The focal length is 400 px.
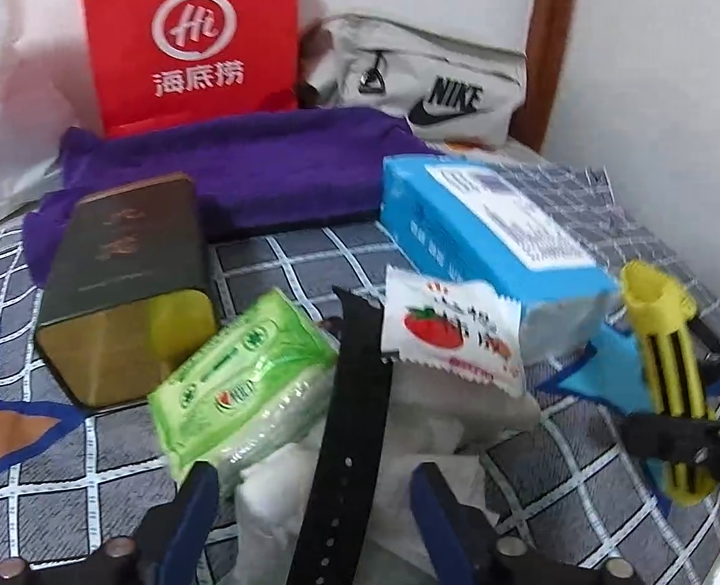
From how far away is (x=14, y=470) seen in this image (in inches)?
4.53

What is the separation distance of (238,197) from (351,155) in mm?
188

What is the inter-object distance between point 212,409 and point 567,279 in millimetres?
179

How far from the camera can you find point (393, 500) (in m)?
0.109

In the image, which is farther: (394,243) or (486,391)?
(394,243)

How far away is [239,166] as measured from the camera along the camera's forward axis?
364 mm

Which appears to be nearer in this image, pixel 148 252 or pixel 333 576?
pixel 333 576

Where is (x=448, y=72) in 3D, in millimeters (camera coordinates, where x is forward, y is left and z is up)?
(456, -121, 295)

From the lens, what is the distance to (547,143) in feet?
2.318

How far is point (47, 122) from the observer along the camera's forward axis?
0.901 feet

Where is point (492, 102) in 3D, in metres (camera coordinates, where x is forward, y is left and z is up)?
(0.502, -0.195, 0.282)

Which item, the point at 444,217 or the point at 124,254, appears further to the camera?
the point at 444,217

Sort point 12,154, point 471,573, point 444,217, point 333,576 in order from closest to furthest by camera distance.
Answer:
point 471,573, point 333,576, point 444,217, point 12,154

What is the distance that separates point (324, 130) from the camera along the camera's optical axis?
43.8 cm

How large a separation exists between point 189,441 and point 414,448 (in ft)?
0.251

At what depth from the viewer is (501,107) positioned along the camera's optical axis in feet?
1.685

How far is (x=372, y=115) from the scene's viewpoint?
1.460 ft

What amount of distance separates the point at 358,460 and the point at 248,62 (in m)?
0.423

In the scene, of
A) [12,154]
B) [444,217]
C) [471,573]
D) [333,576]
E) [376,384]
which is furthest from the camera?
[12,154]

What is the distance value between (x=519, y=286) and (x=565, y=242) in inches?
2.79

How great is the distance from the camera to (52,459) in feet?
0.415

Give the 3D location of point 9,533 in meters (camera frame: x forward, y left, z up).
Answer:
(0.092, 0.148, -0.094)

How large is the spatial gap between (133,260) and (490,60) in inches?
22.09
